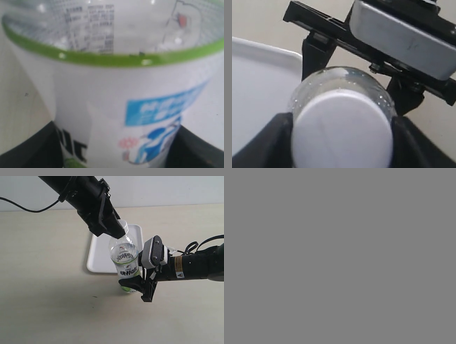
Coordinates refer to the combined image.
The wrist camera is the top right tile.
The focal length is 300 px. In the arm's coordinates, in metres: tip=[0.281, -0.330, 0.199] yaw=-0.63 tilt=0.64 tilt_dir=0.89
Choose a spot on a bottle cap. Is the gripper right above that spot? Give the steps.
Bottle cap: at (341, 143)
Going straight down, the gripper lands at: (335, 141)
Gap right in the picture ~ -0.003 m
Gap up in the picture ~ -0.002 m
Picture right, in the arm's axes = (cos(yaw), sin(yaw)) = (cos(-0.63), sin(-0.63)) = (0.808, -0.589)
Picture up, in the arm's axes = (-sin(yaw), cos(yaw)) = (0.589, 0.808)
Move = gap right * picture right + gap up * picture up = -0.003 * (0.808, -0.589) + (-0.002) * (0.589, 0.808) = (-0.004, 0.000) m
New position = tip + move = (0.281, -0.330) + (-0.004, 0.000) = (0.277, -0.330) m
Distance to move = sqrt((-0.004)**2 + 0.000**2) = 0.004 m
Lined up (within 0.02 m)? 0.004 < 0.02, so yes
